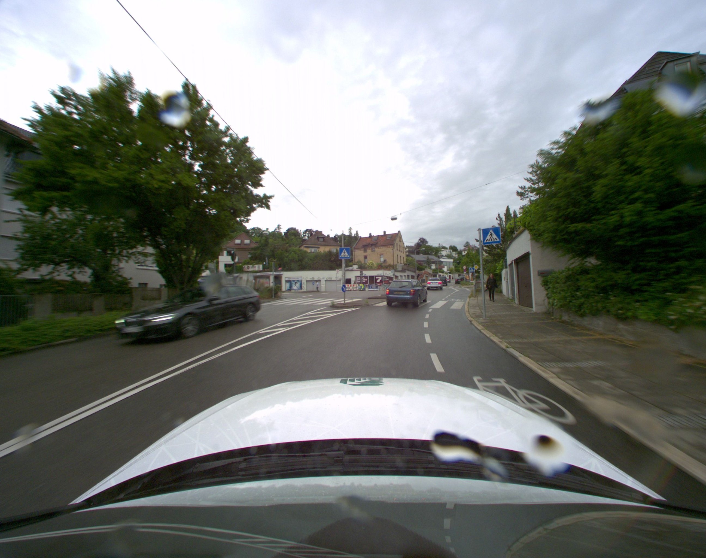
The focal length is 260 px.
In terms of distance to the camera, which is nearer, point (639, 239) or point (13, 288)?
point (639, 239)

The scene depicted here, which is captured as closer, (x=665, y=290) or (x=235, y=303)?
(x=665, y=290)

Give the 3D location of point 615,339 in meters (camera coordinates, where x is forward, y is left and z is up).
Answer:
(5.42, -5.28, -1.26)

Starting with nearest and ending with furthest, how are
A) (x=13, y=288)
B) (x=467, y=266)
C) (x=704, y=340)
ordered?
(x=704, y=340) → (x=13, y=288) → (x=467, y=266)

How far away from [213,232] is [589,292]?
15.6 meters

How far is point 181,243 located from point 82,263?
741 centimetres

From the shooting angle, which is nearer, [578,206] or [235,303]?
[578,206]

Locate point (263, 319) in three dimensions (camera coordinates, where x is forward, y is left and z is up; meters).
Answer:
(10.53, 3.76, -1.66)

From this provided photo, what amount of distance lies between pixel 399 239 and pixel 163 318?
68087 millimetres

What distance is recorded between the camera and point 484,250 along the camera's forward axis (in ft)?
72.1

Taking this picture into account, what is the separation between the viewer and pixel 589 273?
6.41 meters

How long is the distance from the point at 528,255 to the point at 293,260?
42.0 meters

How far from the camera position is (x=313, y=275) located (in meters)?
42.4

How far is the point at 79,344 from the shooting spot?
757 centimetres

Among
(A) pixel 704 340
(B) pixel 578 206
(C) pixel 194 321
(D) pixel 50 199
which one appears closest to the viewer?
(A) pixel 704 340

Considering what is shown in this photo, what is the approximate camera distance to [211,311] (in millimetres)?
8396

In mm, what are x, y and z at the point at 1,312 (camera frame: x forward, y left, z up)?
(9429, 12737, -1246)

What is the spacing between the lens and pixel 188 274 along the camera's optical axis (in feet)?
46.6

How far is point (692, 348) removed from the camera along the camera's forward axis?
13.9 ft

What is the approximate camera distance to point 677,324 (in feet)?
14.5

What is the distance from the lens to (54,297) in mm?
11275

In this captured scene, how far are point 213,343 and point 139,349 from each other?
1657 millimetres

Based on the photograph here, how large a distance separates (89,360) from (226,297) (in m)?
3.71
